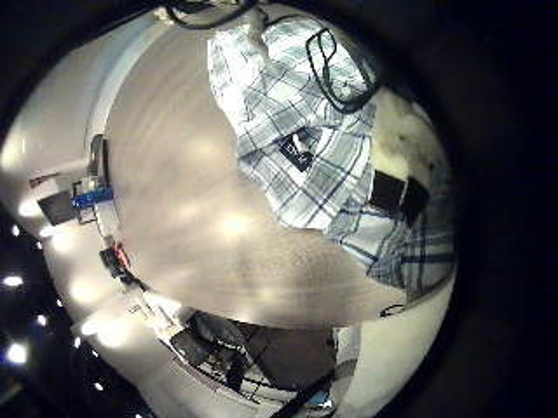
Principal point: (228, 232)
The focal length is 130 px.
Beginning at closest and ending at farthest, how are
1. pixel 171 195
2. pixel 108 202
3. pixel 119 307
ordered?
pixel 171 195, pixel 108 202, pixel 119 307

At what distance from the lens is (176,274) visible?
0.37 meters

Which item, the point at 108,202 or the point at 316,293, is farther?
the point at 108,202

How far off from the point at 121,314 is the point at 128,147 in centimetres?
468.4

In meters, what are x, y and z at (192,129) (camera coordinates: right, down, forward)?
(-0.062, -0.182, 0.191)

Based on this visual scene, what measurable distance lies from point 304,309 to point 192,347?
53.56 inches

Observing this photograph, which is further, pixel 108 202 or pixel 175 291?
pixel 108 202

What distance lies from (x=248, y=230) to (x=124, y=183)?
0.54 m

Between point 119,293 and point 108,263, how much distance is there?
124.7 cm

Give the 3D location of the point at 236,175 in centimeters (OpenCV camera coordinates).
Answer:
(1.3, -8.2, 17.9)

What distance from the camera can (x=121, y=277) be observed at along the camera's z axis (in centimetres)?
337.3

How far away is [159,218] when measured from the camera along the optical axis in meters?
0.33

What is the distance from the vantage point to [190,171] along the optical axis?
0.726 ft

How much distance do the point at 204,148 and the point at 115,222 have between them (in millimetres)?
710

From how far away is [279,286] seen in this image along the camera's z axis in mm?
197

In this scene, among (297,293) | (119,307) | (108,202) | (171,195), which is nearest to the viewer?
(297,293)

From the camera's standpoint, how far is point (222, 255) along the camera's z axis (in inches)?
9.58

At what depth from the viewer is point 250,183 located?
172 mm

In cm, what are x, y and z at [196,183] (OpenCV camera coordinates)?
(-5.6, -8.7, 22.4)

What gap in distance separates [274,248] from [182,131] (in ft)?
0.88

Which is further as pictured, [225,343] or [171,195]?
[225,343]

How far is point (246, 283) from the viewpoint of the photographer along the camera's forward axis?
0.23 meters

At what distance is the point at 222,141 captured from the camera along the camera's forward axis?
17.2cm
